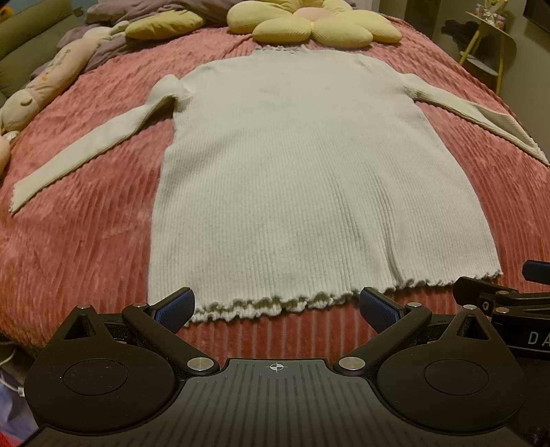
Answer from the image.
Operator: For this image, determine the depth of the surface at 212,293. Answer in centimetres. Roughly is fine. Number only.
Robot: 21
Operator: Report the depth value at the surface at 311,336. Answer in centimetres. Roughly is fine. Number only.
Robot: 20
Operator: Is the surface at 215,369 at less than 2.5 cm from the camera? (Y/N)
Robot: N
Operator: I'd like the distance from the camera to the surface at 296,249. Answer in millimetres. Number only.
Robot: 230
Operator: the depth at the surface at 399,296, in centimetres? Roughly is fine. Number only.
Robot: 21
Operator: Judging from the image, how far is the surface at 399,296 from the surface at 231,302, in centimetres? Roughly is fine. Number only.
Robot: 15
